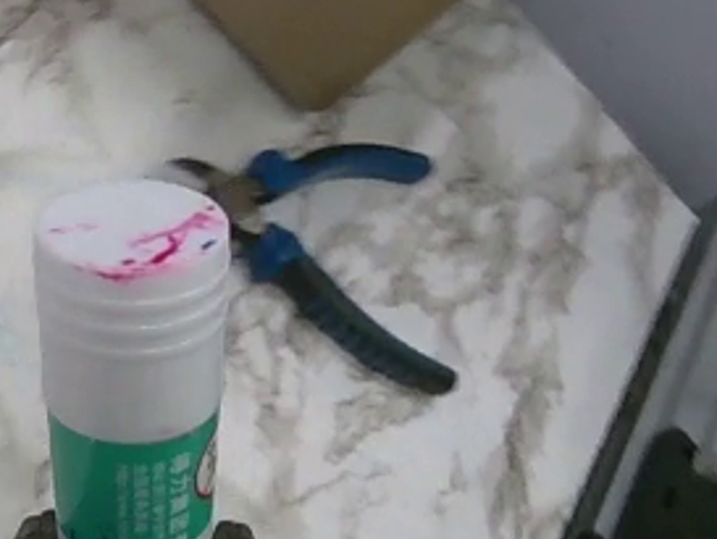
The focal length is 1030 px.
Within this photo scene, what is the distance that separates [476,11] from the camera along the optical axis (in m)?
0.619

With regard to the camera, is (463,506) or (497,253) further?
(497,253)

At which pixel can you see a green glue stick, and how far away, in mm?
(127, 458), 107 mm

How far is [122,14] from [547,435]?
0.274 meters

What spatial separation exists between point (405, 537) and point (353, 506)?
28 millimetres

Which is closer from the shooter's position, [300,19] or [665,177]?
[300,19]

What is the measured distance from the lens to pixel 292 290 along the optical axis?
1.412 feet

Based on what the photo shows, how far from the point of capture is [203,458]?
113mm

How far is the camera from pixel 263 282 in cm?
42.7

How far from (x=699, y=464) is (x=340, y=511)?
0.236 metres

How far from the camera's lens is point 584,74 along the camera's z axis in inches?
27.33

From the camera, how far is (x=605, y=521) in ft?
1.638

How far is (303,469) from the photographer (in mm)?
403

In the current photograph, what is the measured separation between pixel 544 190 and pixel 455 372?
165mm

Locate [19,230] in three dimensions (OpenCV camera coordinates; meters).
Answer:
(-0.123, -0.015, 0.368)

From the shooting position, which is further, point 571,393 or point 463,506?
point 571,393

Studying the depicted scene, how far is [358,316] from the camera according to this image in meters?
0.432

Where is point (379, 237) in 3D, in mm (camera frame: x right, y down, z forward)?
(8, -14, 488)
